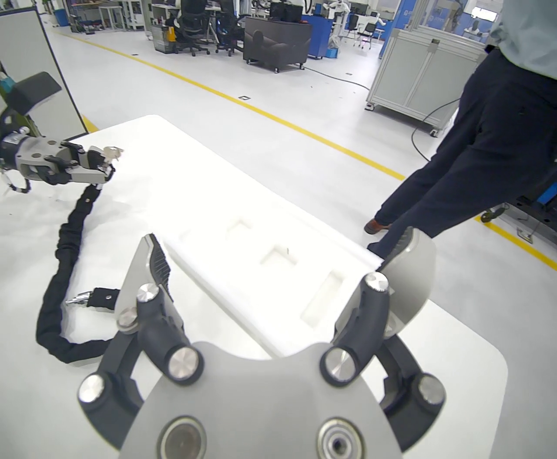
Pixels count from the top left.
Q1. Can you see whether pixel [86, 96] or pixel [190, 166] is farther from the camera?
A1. Pixel [86, 96]

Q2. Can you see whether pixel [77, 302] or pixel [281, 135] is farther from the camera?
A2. Pixel [281, 135]

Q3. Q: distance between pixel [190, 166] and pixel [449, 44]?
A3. 3.01m

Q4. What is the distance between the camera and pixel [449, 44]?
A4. 1.85m

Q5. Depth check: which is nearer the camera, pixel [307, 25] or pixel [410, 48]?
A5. Pixel [410, 48]

